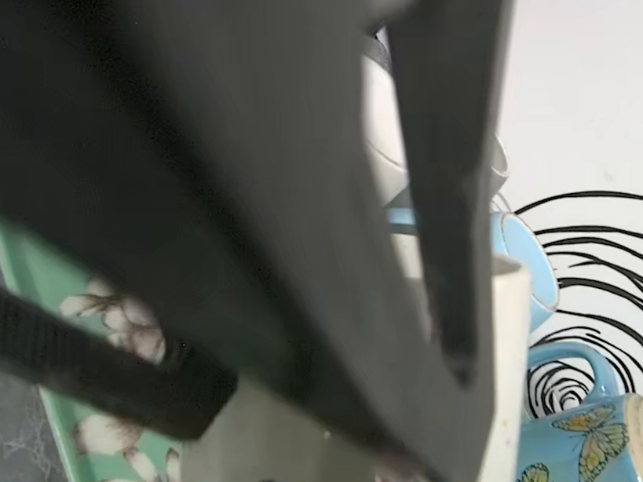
- How far is pixel 621,238 from where the picture was taken? (in centimeters) No need to be exact. Just the number.
= 45
- Of pixel 538,443 and pixel 573,281, which one is farther from the camera?
= pixel 573,281
- Work out how far pixel 507,12 is from the camera's viewpoint. (in centimeters) No need to be exact. Just the number.
= 6
- Where along the depth axis is pixel 557,140, counting from the camera? (in centimeters) No need to be exact. Just the number.
= 49
- More than 88 cm between the camera and pixel 547,237?
= no
- I need to know: is pixel 28,447 over 8 cm from the camera?
= yes
- Pixel 557,140 and pixel 547,237: distance? (in centimeters) No need to be exact. Just the number.
= 9
